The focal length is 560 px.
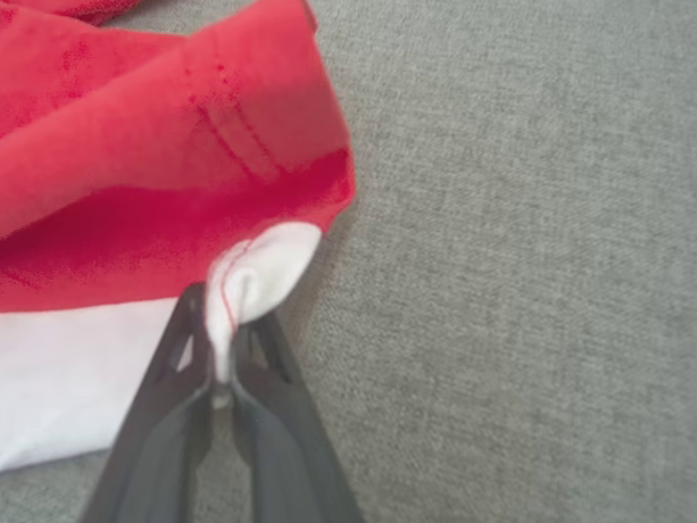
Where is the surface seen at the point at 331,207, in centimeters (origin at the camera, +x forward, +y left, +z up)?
(12.5, 0.4, 1.2)

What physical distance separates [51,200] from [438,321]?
0.260ft

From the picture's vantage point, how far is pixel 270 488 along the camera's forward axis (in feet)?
0.22

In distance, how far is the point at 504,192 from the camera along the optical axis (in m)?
0.13

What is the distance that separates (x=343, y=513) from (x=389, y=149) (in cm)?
9.7

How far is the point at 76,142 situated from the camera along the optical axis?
96 millimetres

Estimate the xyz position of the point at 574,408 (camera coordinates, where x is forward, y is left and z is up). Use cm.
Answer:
(10.7, -4.0, -2.6)

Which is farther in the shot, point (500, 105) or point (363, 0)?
point (363, 0)

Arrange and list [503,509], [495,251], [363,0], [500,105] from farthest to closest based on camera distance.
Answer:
[363,0], [500,105], [495,251], [503,509]

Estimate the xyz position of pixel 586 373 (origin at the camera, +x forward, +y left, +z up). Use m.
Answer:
(0.111, -0.043, -0.021)

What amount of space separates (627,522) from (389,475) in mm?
38

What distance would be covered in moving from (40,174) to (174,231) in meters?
0.03

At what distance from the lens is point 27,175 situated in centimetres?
9.6

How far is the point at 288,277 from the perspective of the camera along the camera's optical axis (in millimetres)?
100

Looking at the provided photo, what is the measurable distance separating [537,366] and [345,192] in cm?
5.2

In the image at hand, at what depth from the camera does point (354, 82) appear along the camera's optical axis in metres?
0.16

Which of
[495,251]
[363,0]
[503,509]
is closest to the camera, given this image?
[503,509]

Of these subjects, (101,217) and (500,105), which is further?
(500,105)

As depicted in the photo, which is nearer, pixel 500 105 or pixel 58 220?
pixel 58 220

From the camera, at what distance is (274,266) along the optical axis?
0.331ft

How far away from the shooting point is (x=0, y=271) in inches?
4.34

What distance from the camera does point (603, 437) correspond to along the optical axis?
0.343 feet

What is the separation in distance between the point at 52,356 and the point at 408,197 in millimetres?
85
